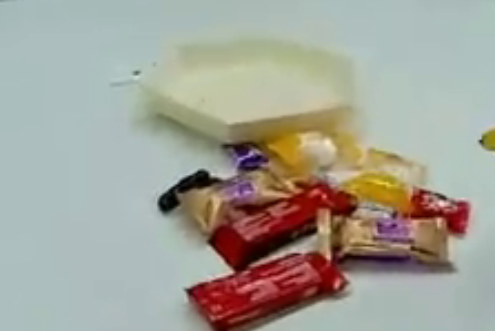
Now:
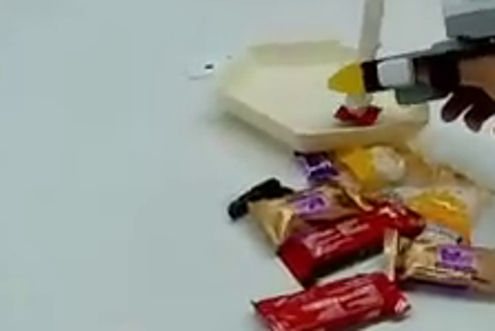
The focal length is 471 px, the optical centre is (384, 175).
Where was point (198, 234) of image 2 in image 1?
[131, 230]
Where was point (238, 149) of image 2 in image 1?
[168, 147]
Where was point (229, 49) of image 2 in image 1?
[156, 56]
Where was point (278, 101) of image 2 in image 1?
[207, 96]
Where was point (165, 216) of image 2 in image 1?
[97, 214]
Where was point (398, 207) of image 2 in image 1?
[329, 188]
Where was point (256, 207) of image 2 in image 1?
[186, 198]
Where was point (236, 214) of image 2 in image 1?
[166, 206]
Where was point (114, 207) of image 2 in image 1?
[47, 210]
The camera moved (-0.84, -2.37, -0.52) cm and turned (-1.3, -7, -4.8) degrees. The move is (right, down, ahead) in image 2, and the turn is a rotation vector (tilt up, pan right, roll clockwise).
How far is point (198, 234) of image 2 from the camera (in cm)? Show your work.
In image 1: (131, 230)
Lens distortion: too large to triangulate
Depth ≈ 29.8 cm
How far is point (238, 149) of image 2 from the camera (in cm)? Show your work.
In image 1: (168, 147)
Lens distortion: too large to triangulate
Depth ≈ 38.6 cm
